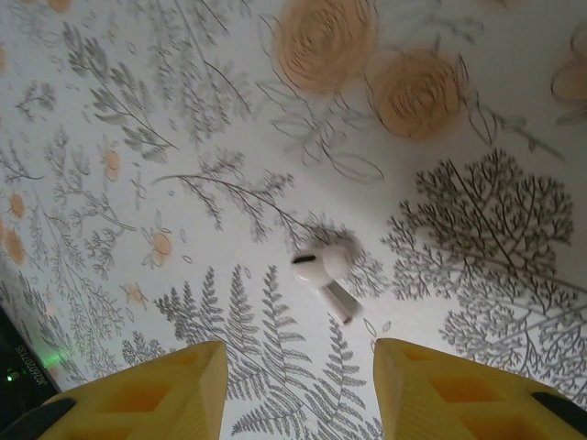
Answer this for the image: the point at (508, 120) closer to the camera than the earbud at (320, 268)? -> yes
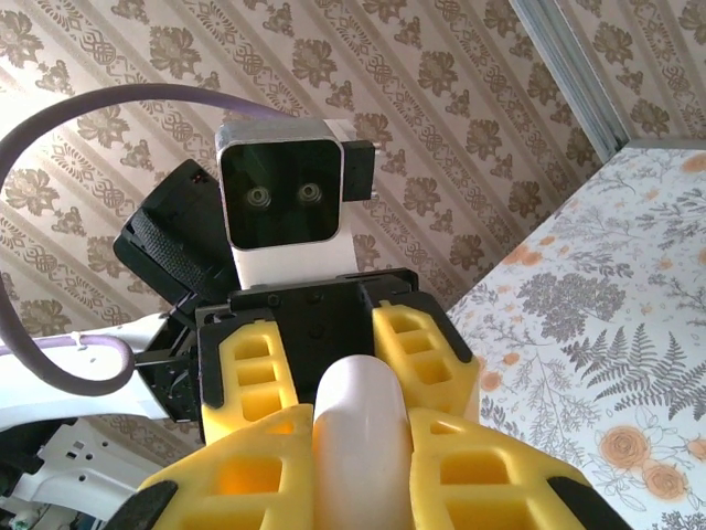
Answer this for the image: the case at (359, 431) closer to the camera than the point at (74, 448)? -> yes
